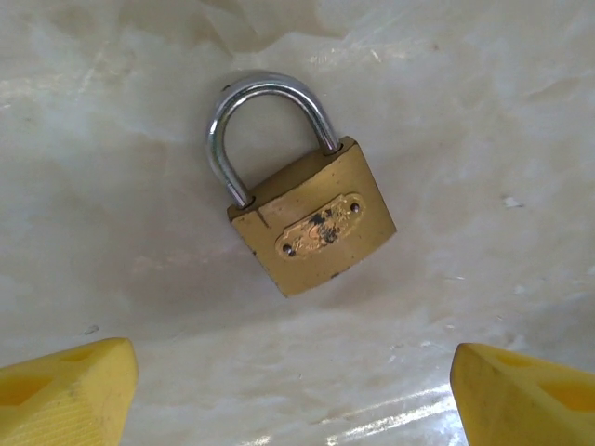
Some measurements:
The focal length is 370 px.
Vertical direction in the photo, the brass padlock near (317, 217) to the silver shackle near (258, 84): up.
To line up with the silver shackle near (258, 84), the gripper should sidestep left.
